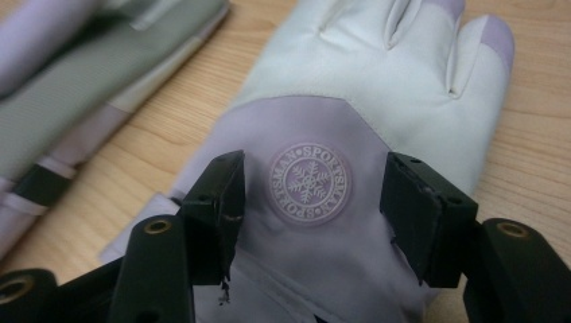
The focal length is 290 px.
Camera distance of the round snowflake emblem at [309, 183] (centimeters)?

Roughly 9.4 centimeters.

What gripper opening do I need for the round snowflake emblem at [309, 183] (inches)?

That'd be about 1.0 inches.

